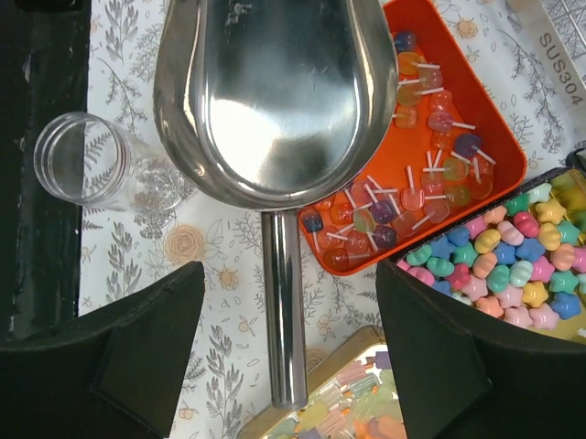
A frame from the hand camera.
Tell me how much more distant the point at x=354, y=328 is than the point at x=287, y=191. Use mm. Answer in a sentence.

The point at x=354, y=328 sits deeper in the scene than the point at x=287, y=191, by 186 millimetres.

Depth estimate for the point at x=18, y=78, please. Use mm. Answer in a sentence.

In this image, the depth of the point at x=18, y=78 is roughly 377 millimetres.

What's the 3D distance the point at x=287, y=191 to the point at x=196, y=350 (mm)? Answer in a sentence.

The actual distance between the point at x=287, y=191 and the point at x=196, y=350 is close to 255 millimetres.

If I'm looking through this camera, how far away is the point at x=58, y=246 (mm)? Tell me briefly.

The point at x=58, y=246 sits 364 millimetres from the camera.

